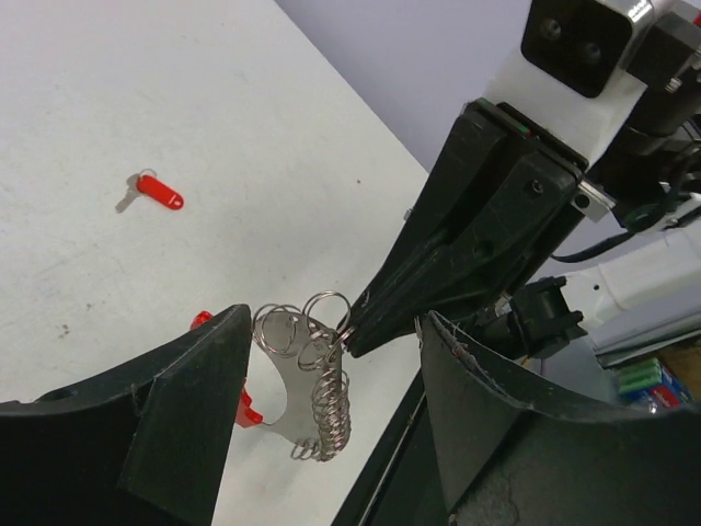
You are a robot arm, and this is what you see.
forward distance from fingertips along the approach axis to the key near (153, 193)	241 millimeters
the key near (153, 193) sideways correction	191 millimeters to the left
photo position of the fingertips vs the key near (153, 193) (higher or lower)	lower
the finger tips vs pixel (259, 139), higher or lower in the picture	lower
